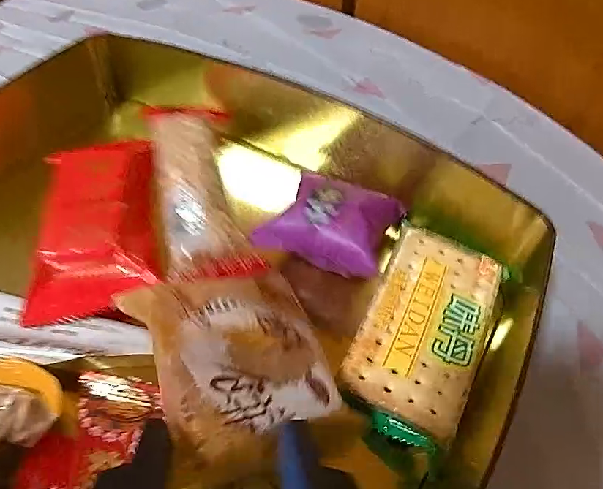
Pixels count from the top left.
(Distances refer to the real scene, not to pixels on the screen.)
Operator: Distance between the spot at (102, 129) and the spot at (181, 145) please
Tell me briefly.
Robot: Around 9.9 centimetres.
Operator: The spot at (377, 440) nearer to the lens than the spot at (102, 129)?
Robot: yes
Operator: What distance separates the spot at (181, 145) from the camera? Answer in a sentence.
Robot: I'd say 19.4 centimetres.
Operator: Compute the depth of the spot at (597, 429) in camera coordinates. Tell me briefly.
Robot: Approximately 17.2 centimetres.
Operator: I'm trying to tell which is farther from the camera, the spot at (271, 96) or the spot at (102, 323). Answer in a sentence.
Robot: The spot at (271, 96) sits farther back.
